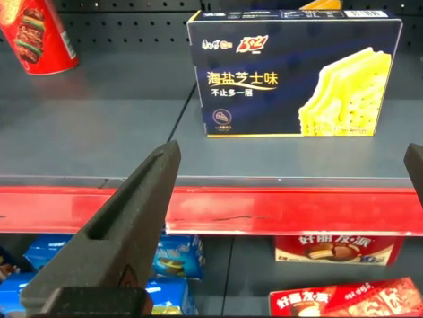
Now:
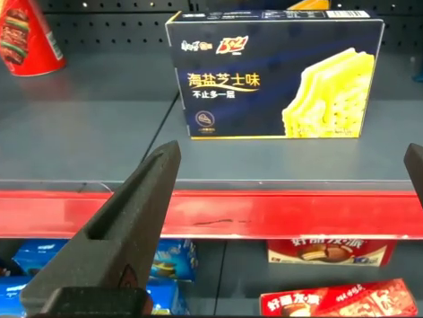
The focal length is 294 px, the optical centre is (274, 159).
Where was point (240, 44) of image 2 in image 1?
[260, 43]
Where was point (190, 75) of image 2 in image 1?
[209, 74]
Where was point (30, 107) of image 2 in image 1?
[47, 105]
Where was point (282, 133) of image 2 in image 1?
[298, 131]
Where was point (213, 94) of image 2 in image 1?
[231, 92]
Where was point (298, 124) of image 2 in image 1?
[314, 122]
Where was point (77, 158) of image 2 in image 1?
[97, 155]
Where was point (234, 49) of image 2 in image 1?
[254, 48]
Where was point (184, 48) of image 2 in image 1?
[204, 46]
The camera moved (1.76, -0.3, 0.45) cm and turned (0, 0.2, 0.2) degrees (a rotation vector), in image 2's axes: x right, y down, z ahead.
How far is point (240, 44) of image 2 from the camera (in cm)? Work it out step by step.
Same point in image 1: (260, 43)
Lens distortion: small
Corrected for the turn = (260, 43) rotated by (0, -0.2, -0.2) degrees = (259, 43)
Parallax in x = 259 - 240 = 19 px
Pixels from centre = 259 - 274 = -15 px
Depth = (focal length × move right - pixels from centre × move ahead) / parallax = (294 × 1.76 - (-15) × 0.45) / 19 = (517.44 - (-6.75)) / 19 = 524.19 / 19 = 27.6 cm
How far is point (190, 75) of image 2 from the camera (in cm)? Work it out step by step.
Same point in image 1: (209, 74)
Lens distortion: small
Corrected for the turn = (209, 74) rotated by (0, -0.2, -0.2) degrees = (208, 74)
Parallax in x = 208 - 190 = 18 px
Pixels from centre = 208 - 274 = -66 px
Depth = (focal length × move right - pixels from centre × move ahead) / parallax = (294 × 1.76 - (-66) × 0.45) / 18 = (517.44 - (-29.7)) / 18 = 547.14 / 18 = 30.4 cm
